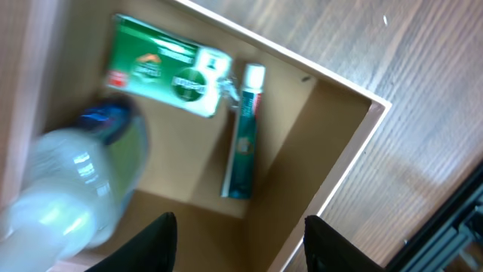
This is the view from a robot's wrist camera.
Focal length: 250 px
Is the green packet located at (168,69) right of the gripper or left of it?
left

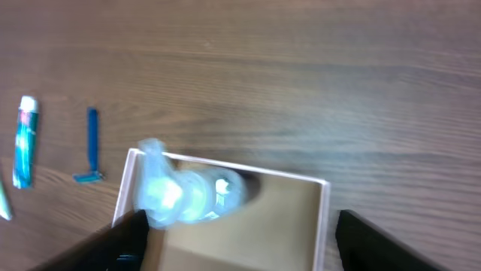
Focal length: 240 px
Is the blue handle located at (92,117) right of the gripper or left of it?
left

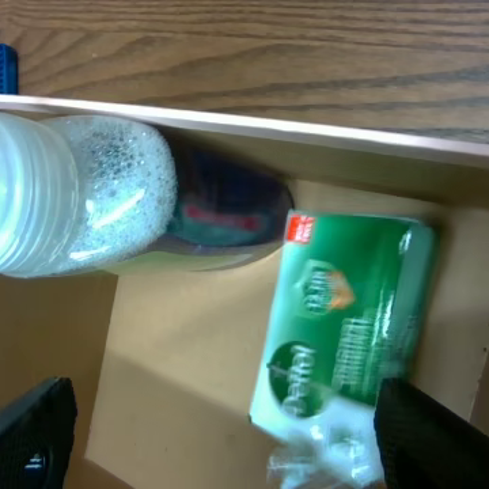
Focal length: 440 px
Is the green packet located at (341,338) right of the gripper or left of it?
right

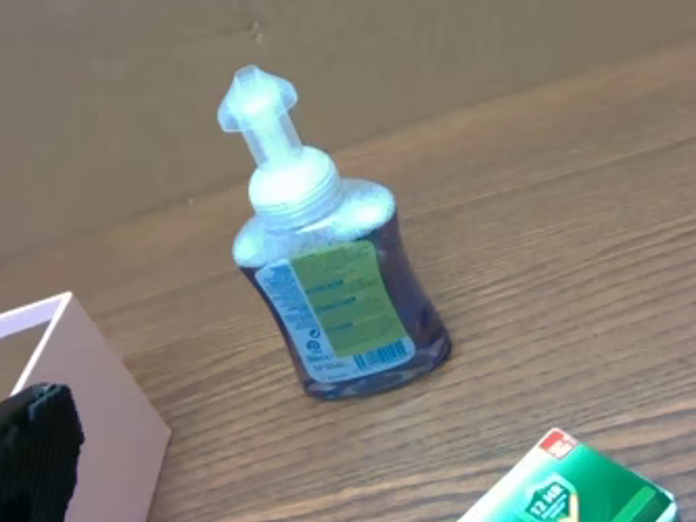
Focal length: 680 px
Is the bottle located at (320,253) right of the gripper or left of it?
left

